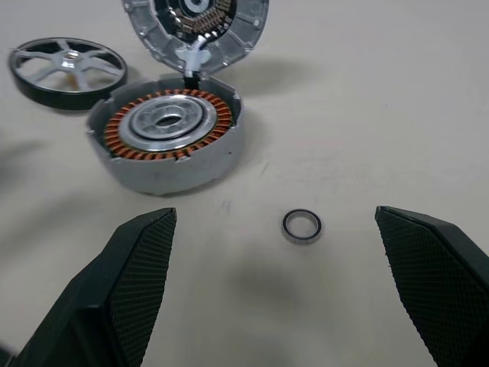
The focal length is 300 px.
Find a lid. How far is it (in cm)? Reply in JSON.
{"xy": [201, 36], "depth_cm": 20.2}
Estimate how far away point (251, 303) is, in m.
0.129
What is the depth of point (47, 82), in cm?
23.6
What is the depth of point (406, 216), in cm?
8.6
